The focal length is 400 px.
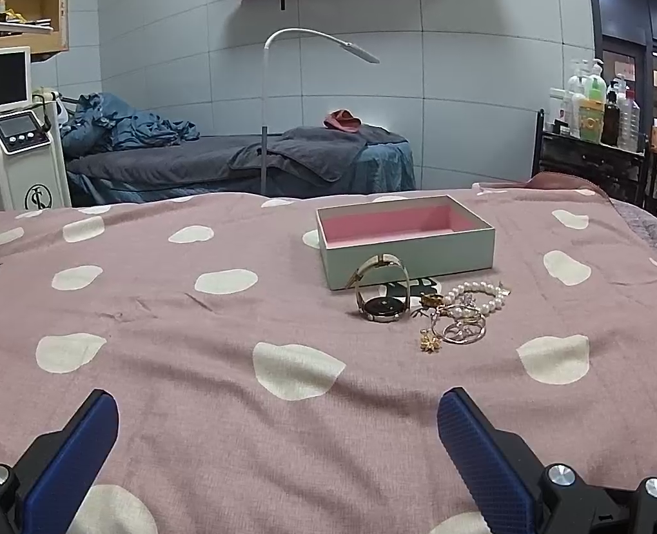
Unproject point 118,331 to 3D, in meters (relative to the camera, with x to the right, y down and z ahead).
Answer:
(-0.189, 0.058, 0.320)

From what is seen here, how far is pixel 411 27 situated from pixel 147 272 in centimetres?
152.3

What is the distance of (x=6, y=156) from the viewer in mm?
1021

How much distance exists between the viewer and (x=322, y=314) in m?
0.37

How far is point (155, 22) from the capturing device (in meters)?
1.98

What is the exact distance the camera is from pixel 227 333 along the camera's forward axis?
322mm

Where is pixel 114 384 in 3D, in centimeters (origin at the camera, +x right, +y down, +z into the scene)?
(-15.6, 8.8, 25.3)

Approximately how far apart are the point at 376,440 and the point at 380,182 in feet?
3.40

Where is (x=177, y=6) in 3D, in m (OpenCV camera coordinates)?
(-0.839, -1.576, 1.869)

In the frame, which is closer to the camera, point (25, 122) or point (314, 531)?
point (314, 531)

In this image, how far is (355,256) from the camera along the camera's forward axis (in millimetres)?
415

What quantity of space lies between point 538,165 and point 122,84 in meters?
2.60

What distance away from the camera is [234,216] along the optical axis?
646mm

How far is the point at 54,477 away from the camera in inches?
2.35

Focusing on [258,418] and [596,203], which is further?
[596,203]

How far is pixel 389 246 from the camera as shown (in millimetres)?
415

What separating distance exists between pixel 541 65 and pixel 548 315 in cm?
138.7

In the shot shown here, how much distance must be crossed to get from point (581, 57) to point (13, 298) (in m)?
1.79

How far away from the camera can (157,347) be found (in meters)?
0.30

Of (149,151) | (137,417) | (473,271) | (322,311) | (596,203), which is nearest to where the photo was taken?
(137,417)

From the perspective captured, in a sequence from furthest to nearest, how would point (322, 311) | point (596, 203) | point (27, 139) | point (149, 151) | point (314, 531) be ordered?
point (149, 151) > point (27, 139) > point (596, 203) > point (322, 311) > point (314, 531)

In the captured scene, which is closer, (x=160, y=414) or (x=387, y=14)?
(x=160, y=414)

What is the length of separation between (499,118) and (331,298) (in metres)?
1.37
